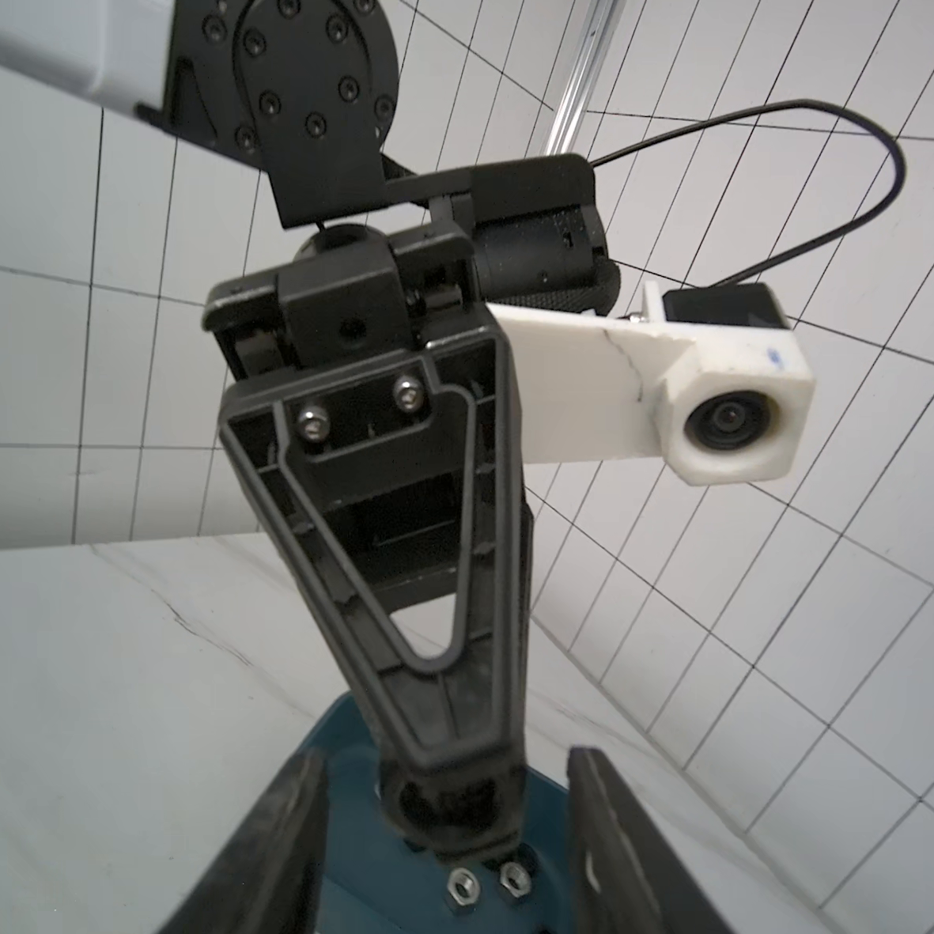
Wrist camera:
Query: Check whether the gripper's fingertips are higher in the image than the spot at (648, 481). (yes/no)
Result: no
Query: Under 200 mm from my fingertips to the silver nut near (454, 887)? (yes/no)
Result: no
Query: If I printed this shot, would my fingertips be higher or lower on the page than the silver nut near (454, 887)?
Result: higher
